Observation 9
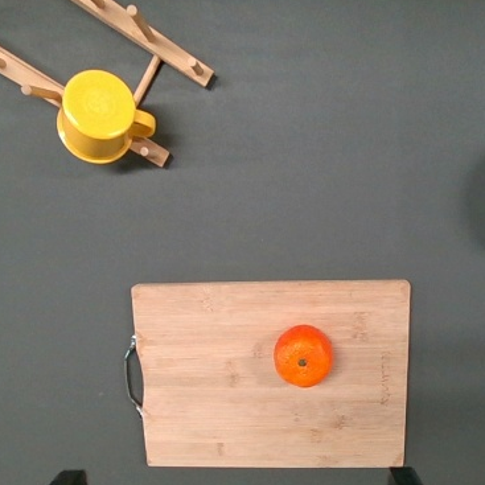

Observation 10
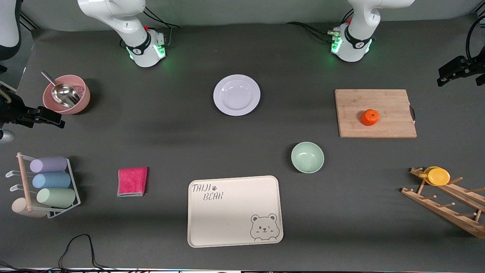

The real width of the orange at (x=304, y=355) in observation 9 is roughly 6.6 centimeters.
